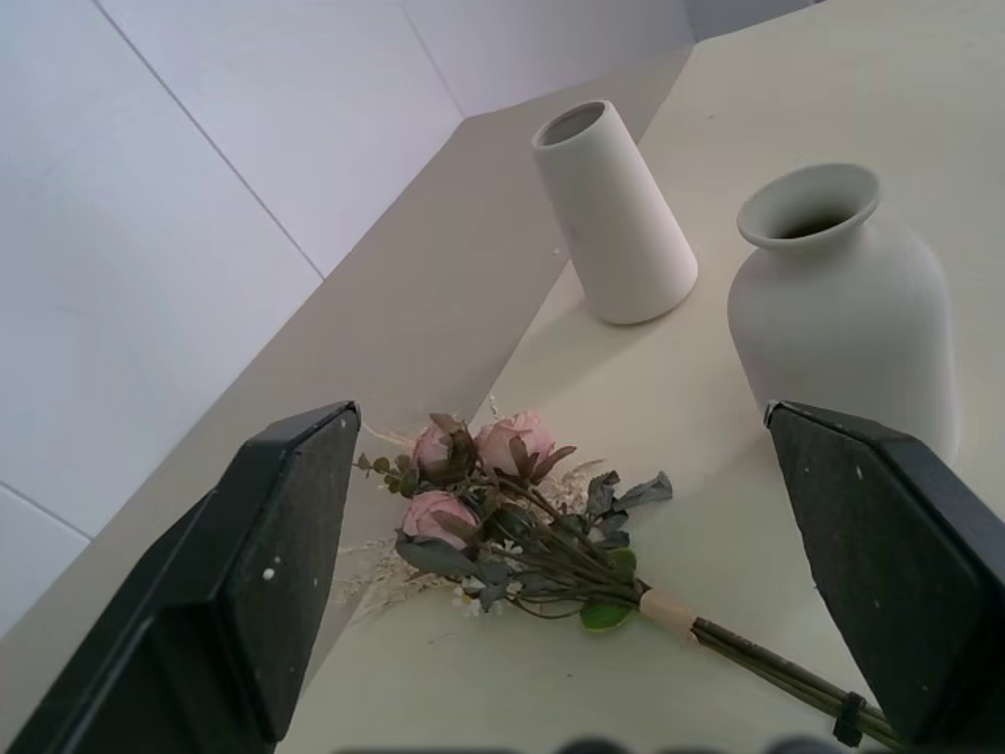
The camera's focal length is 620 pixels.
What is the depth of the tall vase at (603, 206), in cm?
40.4
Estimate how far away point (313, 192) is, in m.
0.793
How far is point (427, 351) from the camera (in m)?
0.545
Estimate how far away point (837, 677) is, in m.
0.228
